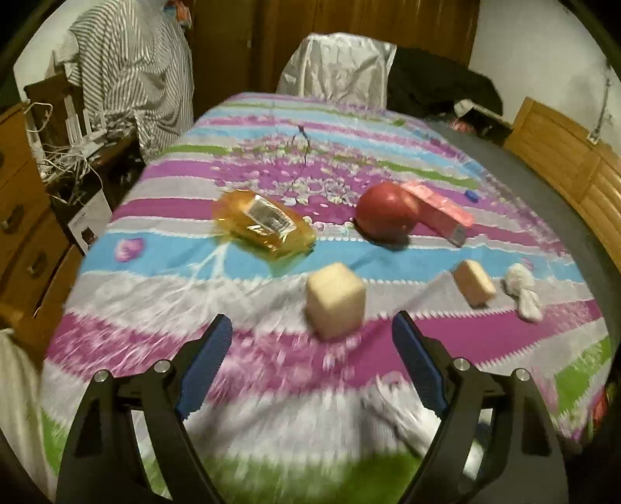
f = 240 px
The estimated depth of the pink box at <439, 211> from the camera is 31.2 centimetres.
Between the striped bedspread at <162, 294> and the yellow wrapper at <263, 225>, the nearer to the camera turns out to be the striped bedspread.
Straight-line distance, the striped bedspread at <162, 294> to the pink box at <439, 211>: 36.1 centimetres.
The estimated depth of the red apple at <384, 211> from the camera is 25.6 centimetres.
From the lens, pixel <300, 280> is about 21.1 centimetres away.
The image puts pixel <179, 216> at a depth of 25.5 centimetres.
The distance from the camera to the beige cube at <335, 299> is 15.6 centimetres.
